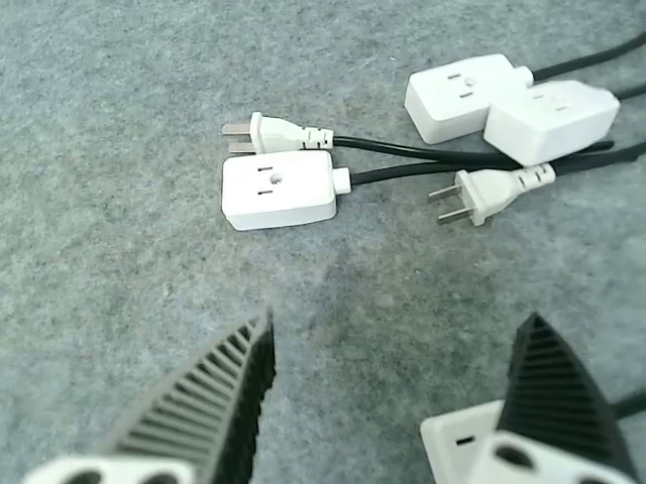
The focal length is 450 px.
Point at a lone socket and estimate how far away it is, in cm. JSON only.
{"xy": [278, 190], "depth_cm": 19.5}
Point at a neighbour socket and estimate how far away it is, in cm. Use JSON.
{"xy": [550, 119], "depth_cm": 18.1}
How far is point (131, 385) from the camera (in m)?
0.189
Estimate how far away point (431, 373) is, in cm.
17.6
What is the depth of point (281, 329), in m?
0.190
